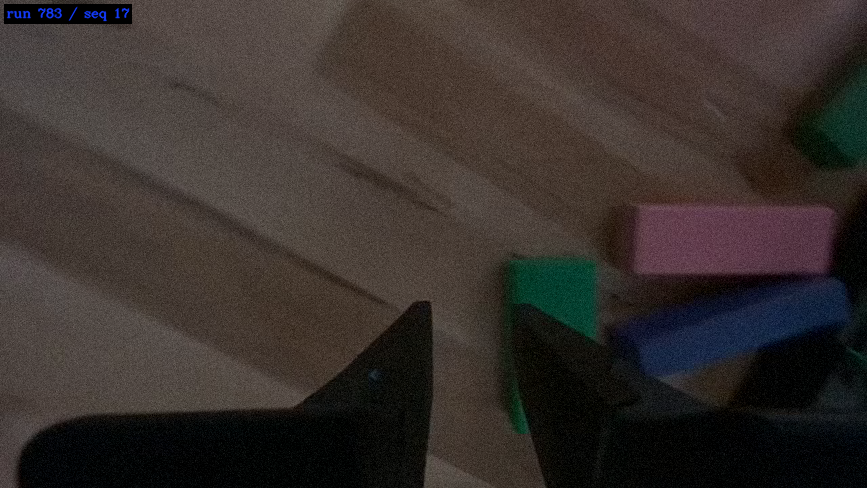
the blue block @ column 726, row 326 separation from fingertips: 9.6 centimeters
